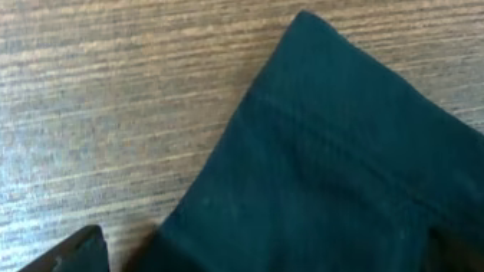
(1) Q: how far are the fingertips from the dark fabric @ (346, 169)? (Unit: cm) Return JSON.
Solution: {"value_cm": 3.1}
